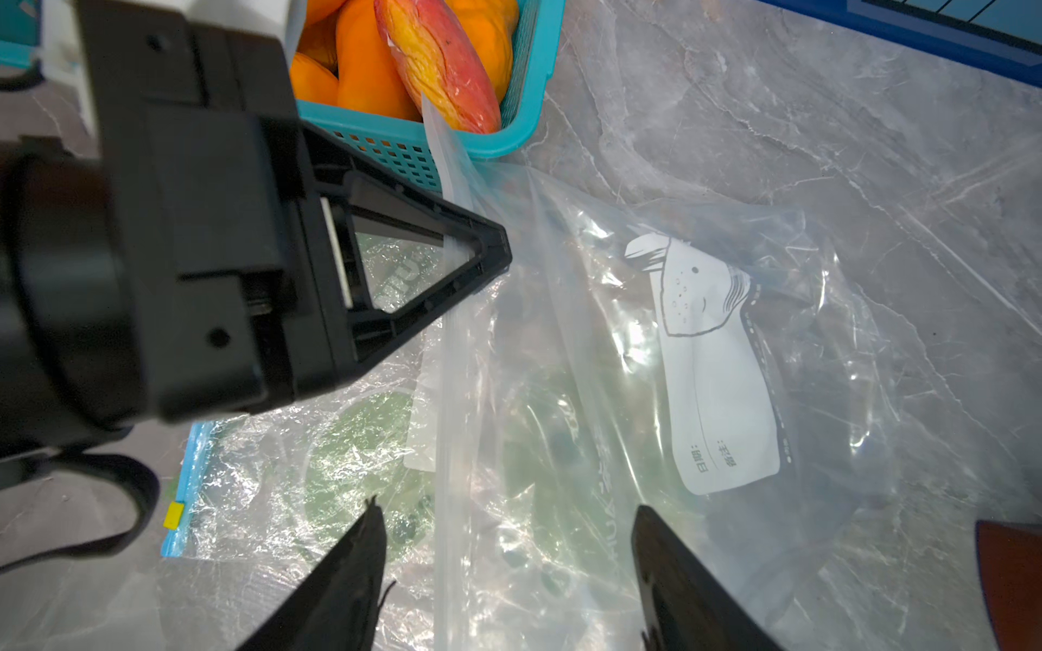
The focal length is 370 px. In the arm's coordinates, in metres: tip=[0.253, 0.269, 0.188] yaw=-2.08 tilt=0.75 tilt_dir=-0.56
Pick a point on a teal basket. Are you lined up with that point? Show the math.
Teal basket: pixel (388, 139)
Spot straight below the gripper: (499, 466)
Gap right in the image ~ -0.068 m
Gap up in the image ~ 0.173 m
Image right, in the arm's axes = (cos(yaw), sin(yaw)) = (cos(-2.08), sin(-2.08)) = (-0.487, -0.873)
Image up, in the arm's axes = (-sin(yaw), cos(yaw)) = (0.873, -0.487)
Move = gap right * image right + gap up * image up = -0.068 * (-0.487, -0.873) + 0.173 * (0.873, -0.487) = (0.184, -0.025) m
New position = tip + move = (0.253, 0.269) + (0.184, -0.025) = (0.437, 0.244) m
Length of the move = sqrt(0.184**2 + (-0.025)**2) = 0.186 m
Lined up (within 0.02 m)? 0.186 >= 0.02, so no
